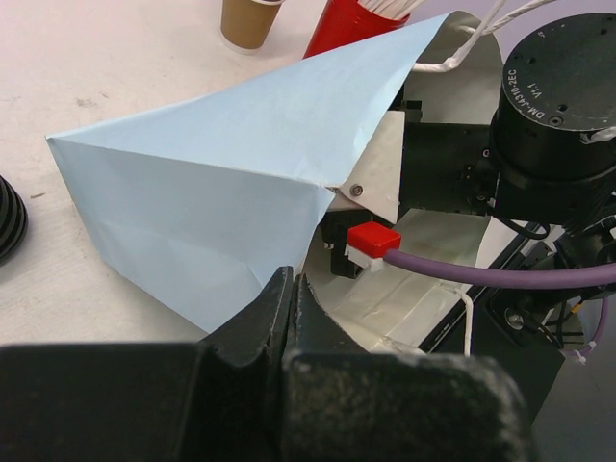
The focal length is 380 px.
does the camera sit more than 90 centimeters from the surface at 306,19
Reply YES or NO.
NO
